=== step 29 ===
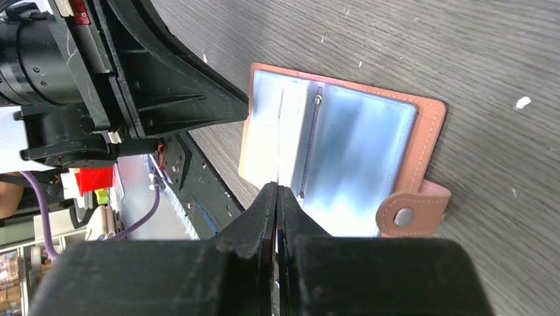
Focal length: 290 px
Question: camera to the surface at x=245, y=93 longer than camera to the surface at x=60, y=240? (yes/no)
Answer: No

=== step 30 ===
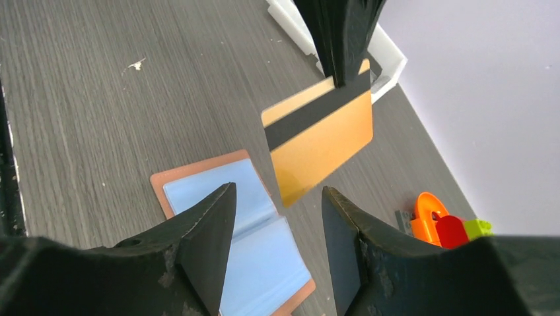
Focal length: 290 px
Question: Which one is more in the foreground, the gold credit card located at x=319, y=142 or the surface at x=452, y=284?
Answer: It looks like the surface at x=452, y=284 is nearer.

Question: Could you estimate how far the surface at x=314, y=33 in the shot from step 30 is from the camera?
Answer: 141 mm.

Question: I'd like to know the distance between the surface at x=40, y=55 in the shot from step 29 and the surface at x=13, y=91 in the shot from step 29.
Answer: ~34 mm

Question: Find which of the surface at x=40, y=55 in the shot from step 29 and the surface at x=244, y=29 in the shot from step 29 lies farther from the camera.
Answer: It would be the surface at x=244, y=29 in the shot from step 29.

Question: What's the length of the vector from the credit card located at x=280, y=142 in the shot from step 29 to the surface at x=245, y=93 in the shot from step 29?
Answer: 69 mm

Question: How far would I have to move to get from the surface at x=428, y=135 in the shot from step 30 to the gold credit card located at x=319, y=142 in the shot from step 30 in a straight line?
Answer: Approximately 603 mm.

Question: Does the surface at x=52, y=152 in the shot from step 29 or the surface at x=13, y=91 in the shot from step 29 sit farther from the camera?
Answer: My answer is the surface at x=52, y=152 in the shot from step 29.

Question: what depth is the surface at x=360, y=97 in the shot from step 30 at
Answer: About 165 mm from the camera.

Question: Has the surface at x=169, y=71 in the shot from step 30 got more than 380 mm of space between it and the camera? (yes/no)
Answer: No

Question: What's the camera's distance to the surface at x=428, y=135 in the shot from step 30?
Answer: It's roughly 658 mm from the lens.

